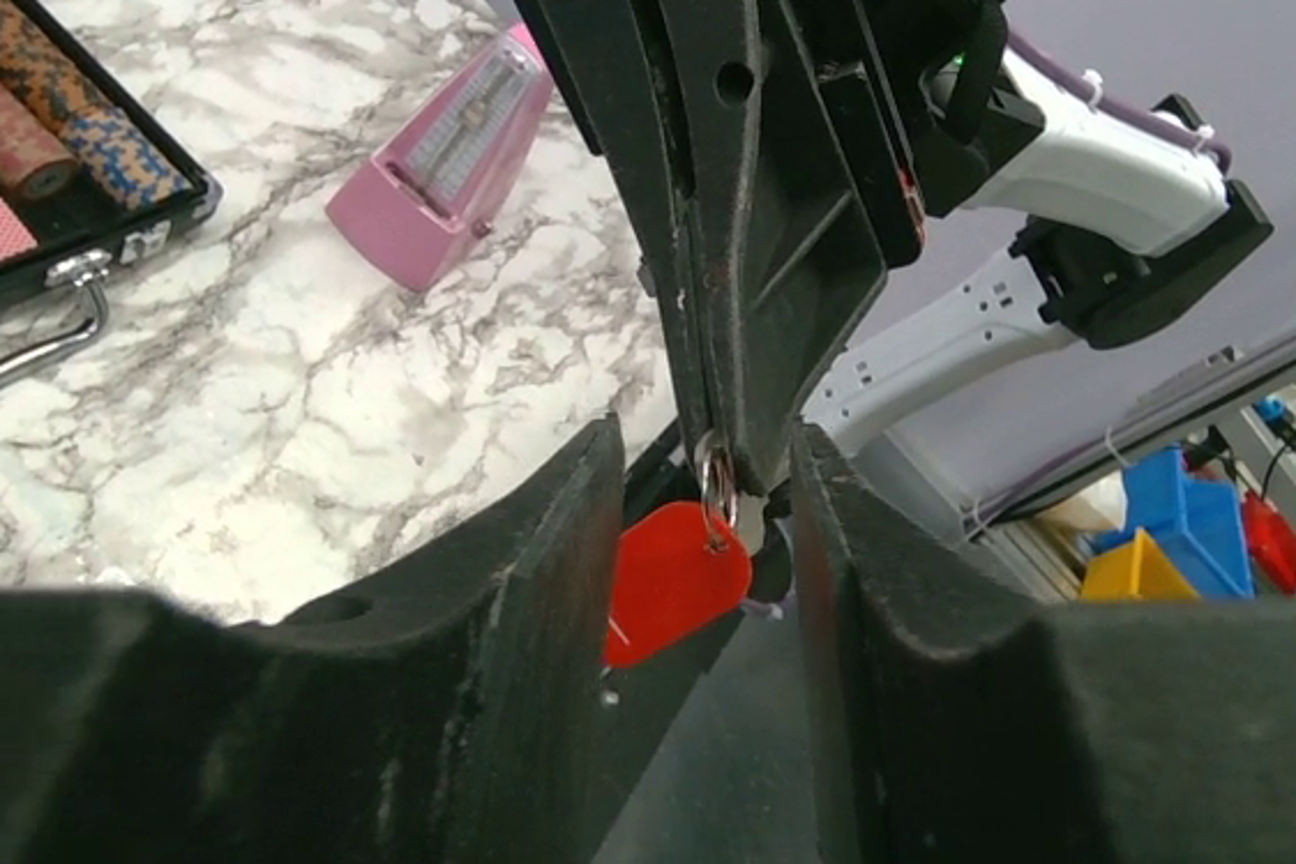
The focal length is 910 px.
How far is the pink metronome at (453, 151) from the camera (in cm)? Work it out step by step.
Real size ≈ 9.0 cm
Edges: (418, 116), (504, 202)
Size in pixels = √((504 − 418)² + (202 − 116)²) = 122 px
Depth = focal length × real size / size in pixels = 910 × 9.0 / 122 = 67.1 cm
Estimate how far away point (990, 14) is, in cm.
29.4
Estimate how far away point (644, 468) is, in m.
0.725
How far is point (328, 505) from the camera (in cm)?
54.9
